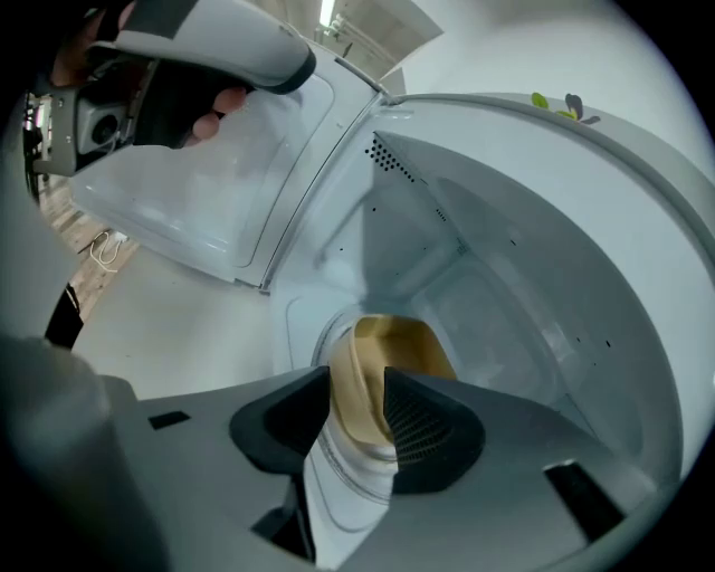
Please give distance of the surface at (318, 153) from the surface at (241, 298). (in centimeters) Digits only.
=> 18.2
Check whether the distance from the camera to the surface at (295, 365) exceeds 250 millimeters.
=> No
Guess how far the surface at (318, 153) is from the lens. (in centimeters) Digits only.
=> 11.0
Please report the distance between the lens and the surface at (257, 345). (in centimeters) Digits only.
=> 16.8
